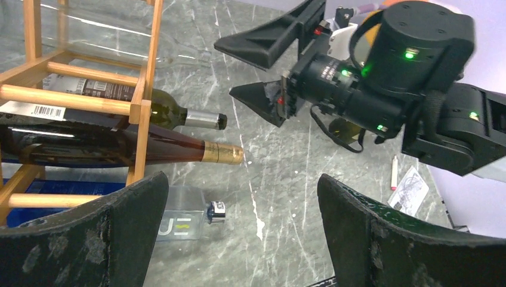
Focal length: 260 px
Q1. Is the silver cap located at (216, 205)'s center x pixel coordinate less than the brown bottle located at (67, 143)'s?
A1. No

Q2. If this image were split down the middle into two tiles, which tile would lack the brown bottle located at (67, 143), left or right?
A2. Right

